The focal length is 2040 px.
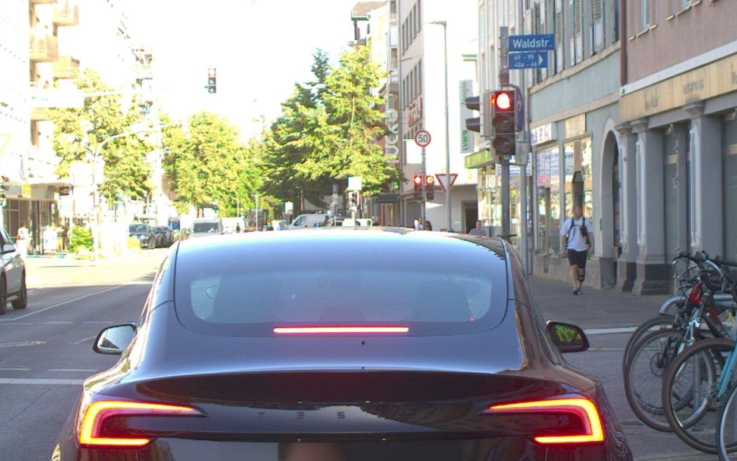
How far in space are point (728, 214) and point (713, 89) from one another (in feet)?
6.54

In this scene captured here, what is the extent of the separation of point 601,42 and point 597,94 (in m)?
1.38

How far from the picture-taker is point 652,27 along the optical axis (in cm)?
3901

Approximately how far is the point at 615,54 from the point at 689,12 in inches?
310

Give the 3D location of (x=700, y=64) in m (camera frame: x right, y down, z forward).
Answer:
(5.43, -2.70, 33.42)

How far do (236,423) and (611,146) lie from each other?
3871 centimetres

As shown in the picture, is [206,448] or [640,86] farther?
[640,86]

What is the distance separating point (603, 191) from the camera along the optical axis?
45.5 m

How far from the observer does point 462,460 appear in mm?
5765

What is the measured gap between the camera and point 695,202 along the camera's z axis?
35061mm

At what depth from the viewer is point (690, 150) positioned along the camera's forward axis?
37339mm

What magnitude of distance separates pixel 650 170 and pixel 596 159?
7.68 metres

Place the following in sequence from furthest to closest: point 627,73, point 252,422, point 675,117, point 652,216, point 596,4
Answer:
point 596,4 > point 627,73 > point 652,216 > point 675,117 > point 252,422

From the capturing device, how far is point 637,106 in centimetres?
4076

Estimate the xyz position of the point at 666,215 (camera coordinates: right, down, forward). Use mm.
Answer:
(5444, -259, 37371)

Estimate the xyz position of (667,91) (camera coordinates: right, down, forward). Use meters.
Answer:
(5.34, -2.46, 36.53)

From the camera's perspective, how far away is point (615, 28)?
42.6 m

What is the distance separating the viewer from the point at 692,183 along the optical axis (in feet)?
122

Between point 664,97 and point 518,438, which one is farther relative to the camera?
point 664,97

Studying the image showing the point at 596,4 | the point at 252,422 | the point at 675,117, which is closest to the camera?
the point at 252,422

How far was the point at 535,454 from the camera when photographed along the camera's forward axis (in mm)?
5732

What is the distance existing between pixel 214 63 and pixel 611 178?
23351 mm
